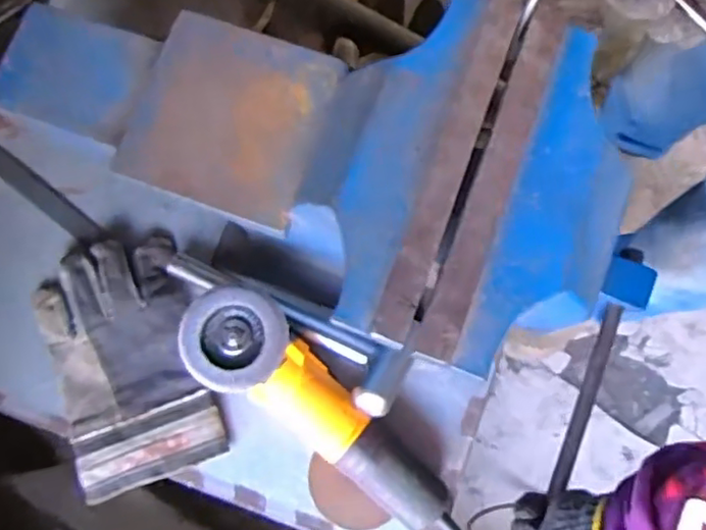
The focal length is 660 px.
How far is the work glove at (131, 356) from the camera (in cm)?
64.7
